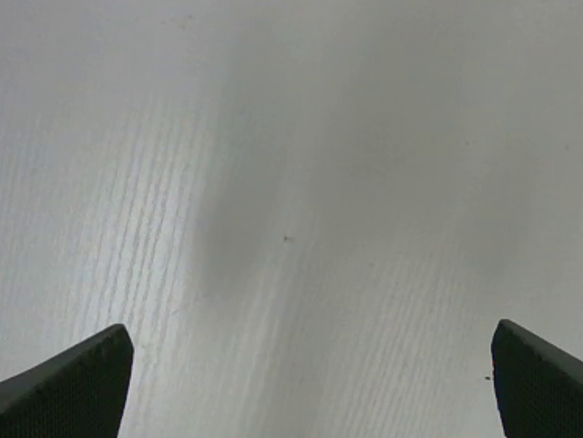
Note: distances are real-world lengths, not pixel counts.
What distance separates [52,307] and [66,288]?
0.011 metres

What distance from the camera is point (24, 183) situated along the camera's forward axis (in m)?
0.273

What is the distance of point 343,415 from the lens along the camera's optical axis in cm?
28.9

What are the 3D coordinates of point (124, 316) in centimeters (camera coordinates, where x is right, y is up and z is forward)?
(-7.6, -4.5, 27.9)

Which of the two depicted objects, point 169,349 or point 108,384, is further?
point 169,349

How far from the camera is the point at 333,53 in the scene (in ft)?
0.916

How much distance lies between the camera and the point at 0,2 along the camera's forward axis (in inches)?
10.55

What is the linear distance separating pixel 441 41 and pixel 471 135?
4.5cm

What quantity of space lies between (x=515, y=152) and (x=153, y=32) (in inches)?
6.81

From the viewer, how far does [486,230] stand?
28.9cm

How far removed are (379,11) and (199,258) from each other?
0.137 meters

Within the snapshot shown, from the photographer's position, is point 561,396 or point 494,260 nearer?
point 561,396

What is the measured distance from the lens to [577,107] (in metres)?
0.288

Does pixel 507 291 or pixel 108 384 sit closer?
pixel 108 384

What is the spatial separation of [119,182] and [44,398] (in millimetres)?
184

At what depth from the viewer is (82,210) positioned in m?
0.275

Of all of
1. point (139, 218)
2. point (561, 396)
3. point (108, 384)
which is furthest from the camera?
point (139, 218)

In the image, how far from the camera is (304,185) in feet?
0.923

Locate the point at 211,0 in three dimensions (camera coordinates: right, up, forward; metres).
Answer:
(-0.035, 0.095, 0.274)

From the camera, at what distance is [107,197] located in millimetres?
275

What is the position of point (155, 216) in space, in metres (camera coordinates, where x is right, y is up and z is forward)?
(-0.061, 0.001, 0.277)

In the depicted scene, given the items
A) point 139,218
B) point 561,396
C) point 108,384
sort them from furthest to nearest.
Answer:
1. point 139,218
2. point 108,384
3. point 561,396

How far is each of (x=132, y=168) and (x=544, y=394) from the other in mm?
211
